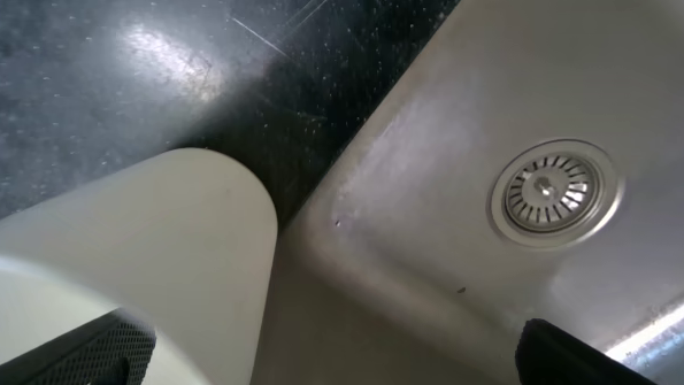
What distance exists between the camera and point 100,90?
142 mm

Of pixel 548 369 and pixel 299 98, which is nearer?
pixel 548 369

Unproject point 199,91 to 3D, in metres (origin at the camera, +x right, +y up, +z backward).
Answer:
(-0.053, 0.038, -0.140)

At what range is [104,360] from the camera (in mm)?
76

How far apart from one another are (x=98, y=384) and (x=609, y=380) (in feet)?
0.325

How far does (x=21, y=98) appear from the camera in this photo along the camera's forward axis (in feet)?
0.477

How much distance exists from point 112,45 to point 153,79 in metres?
0.017

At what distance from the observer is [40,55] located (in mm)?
137

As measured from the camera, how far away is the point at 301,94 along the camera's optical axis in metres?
0.141

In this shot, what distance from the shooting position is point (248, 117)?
0.482 ft

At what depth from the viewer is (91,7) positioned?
128 mm

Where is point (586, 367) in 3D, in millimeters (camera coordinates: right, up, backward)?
(48, -34, -72)

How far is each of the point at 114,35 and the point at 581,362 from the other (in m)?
0.168

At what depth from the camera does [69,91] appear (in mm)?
142

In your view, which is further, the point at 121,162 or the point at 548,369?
the point at 121,162

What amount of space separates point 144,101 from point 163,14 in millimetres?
34

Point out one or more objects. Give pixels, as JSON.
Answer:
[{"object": "round drain", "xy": [555, 195]}, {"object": "cream cup", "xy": [166, 276]}]
